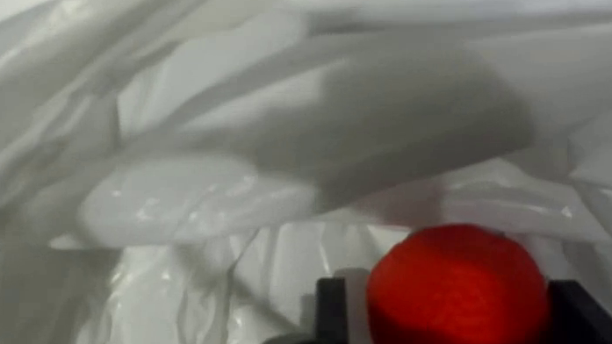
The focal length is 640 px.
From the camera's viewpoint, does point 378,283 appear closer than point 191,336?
Yes

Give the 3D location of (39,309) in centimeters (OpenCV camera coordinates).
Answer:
(-7.4, 3.9, 18.1)

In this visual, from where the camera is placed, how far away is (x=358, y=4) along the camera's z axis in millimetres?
132

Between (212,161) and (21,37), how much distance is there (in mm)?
44

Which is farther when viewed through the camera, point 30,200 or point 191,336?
point 191,336

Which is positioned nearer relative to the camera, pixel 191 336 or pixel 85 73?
pixel 85 73

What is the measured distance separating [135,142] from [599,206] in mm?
112

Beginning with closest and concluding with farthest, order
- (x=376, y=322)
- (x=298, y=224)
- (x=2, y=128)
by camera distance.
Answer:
(x=2, y=128) → (x=376, y=322) → (x=298, y=224)

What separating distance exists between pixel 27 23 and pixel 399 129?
71 mm

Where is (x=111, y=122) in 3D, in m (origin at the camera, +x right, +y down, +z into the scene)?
(-0.041, -0.010, 0.140)

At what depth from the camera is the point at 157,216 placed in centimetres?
14.4

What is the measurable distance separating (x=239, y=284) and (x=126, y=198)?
0.167 feet

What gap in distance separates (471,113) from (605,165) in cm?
4.5

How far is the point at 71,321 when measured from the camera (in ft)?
0.602

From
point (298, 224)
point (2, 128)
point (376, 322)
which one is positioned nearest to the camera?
point (2, 128)

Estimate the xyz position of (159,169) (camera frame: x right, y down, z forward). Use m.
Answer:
(-0.032, 0.000, 0.144)

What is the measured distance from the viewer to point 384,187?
0.477 ft

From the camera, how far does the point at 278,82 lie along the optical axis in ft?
0.454

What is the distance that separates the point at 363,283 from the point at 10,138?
0.098 meters

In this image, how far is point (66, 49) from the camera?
118 millimetres

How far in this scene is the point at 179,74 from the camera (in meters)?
0.136

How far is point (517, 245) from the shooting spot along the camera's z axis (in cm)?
16.0

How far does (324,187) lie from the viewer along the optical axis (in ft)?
0.445
